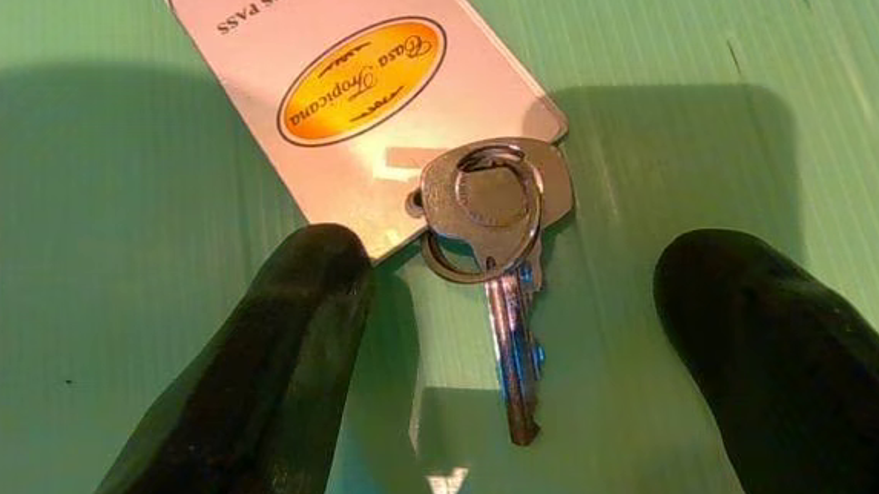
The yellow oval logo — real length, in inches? 1.5 inches.
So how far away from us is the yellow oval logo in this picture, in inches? 4.7 inches.
